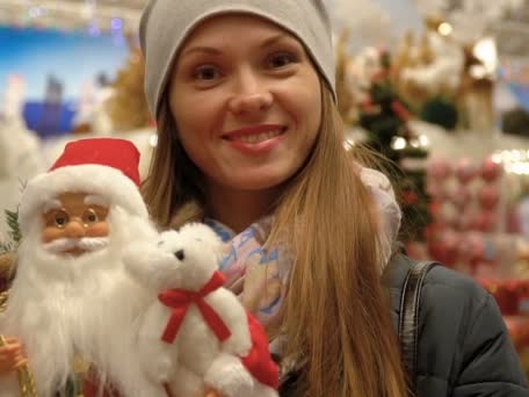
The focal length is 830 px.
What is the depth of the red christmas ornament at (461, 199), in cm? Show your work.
Opposite edges: (461, 185), (461, 209)
True size ≈ 10.9 cm
Size in pixels = 209 − 185 = 24 px
Depth = focal length × true size ÷ size in pixels = 830 × 10.9 ÷ 24 = 377.0 cm
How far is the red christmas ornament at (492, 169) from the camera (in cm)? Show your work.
Opposite edges: (489, 159), (489, 182)
True size ≈ 10.2 cm
Size in pixels = 182 − 159 = 23 px
Depth = focal length × true size ÷ size in pixels = 830 × 10.2 ÷ 23 = 368.1 cm
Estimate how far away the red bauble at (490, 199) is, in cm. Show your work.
Opposite edges: (488, 185), (488, 210)
True size ≈ 11.3 cm
Size in pixels = 210 − 185 = 25 px
Depth = focal length × true size ÷ size in pixels = 830 × 11.3 ÷ 25 = 375.2 cm
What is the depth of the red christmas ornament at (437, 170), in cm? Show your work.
Opposite edges: (427, 169), (452, 169)
True size ≈ 11.2 cm
Size in pixels = 452 − 427 = 25 px
Depth = focal length × true size ÷ size in pixels = 830 × 11.2 ÷ 25 = 371.8 cm
